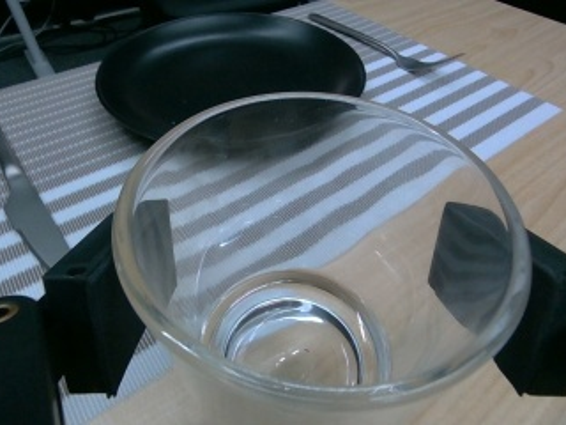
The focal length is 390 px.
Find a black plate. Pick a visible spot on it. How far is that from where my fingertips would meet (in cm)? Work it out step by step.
Where the fingertips would meet: pixel (299, 238), depth ~ 11.4 cm
Black plate: pixel (229, 61), depth ~ 34.9 cm
Forward = object depth - fingertip depth = 34.9 - 11.4 = 23.5 cm
Right of the fingertips ~ -4.4 cm
Down from the fingertips ~ -14.6 cm
Straight-line distance = sqrt(forward**2 + right**2 + down**2) = sqrt(23.5**2 + (-4.4)**2 + (-14.6)**2) = 28.0 cm
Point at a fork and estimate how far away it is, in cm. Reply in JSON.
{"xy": [386, 48], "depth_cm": 38.6}
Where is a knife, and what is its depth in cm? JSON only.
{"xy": [16, 190], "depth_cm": 24.4}
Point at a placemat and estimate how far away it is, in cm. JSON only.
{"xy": [458, 107], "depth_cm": 32.2}
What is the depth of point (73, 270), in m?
0.068
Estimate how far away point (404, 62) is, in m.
0.370
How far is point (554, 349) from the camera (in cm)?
6.9
